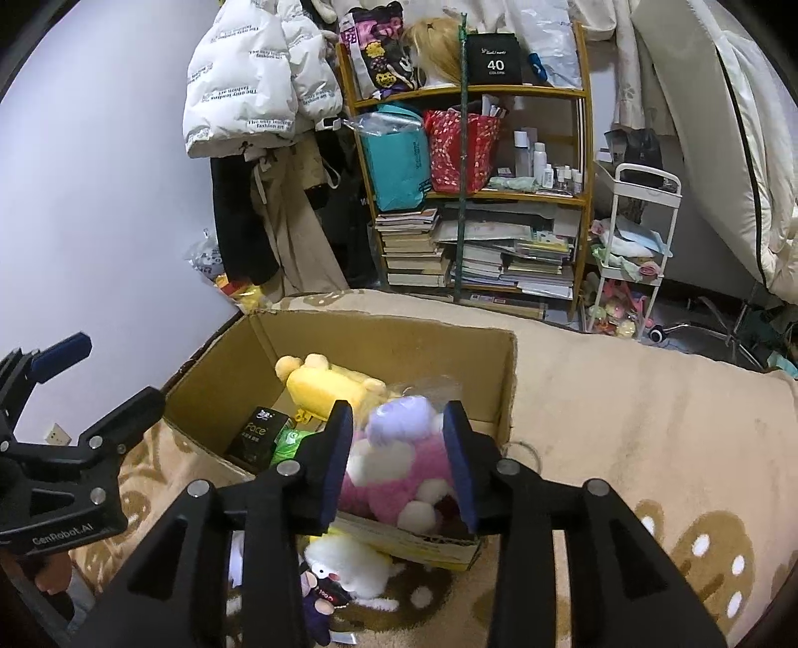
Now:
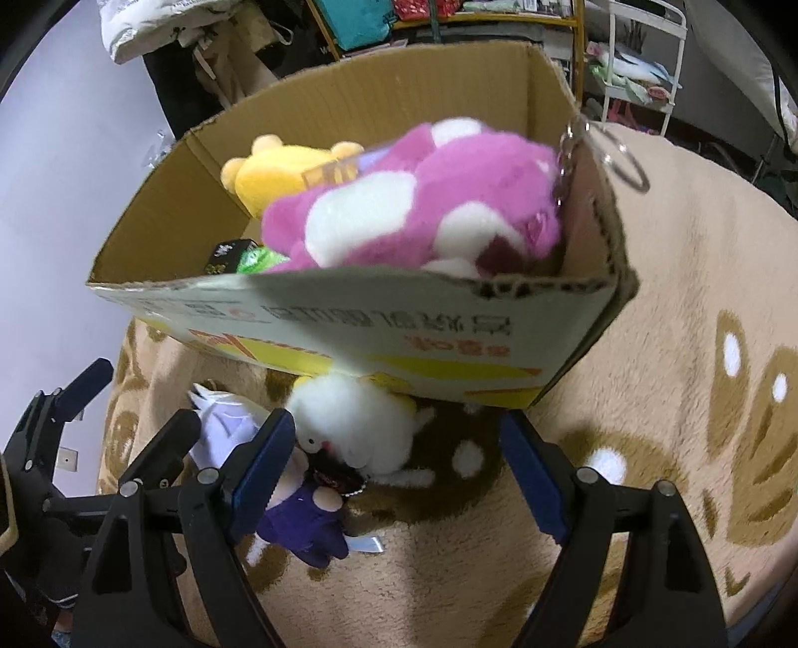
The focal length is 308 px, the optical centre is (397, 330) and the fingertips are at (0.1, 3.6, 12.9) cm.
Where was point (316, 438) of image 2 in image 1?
[325, 570]
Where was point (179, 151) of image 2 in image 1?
[242, 324]
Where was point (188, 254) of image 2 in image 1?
[236, 408]
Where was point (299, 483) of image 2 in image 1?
[306, 593]
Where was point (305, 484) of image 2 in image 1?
[310, 595]
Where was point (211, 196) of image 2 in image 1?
[260, 365]
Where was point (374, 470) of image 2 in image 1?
[359, 594]
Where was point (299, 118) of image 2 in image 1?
[342, 342]
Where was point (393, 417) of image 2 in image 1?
[377, 566]
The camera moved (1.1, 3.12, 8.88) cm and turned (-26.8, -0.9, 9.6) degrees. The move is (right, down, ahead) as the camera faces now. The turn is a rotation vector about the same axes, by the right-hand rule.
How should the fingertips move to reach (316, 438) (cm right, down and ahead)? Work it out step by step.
Match in image 1: (325, 570)
Lens distortion: significant, but it mostly cancels in the depth
Without the rotation = (325, 570) rotated by (26.8, 0.9, -9.6) degrees = (366, 397)
Disparity in x = 366 - 316 = 50 px
Pixels from centre = 366 - 397 = -31 px
Depth = (focal length × move right - pixels from centre × move ahead) / disparity = (308 × 1.1 - (-31) × 8.88) / 50 = (338.8 - (-275.28)) / 50 = 614.08 / 50 = 12.3 cm
Right of the camera ≈ -3.5 cm
Down from the camera ≈ 4.6 cm
From the fingertips = (right, down, depth) - fingertips = (-3.5, 4.6, 12.3) - (0.1, 3.6, 12.9) = (-3.6, 1.0, -0.6) cm
If I closed now, would that point be between the fingertips? maybe
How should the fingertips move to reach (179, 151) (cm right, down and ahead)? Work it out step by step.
Match in image 1: (242, 324)
Lens distortion: too large to triangulate
Estimated depth ≈ 16.0 cm
Right of the camera ≈ -16.6 cm
Down from the camera ≈ -13.7 cm
From the fingertips = (right, down, depth) - fingertips = (-16.6, -13.7, 16.0) - (0.1, 3.6, 12.9) = (-16.7, -17.3, 3.1) cm
If I closed now, would that point be between the fingertips? no
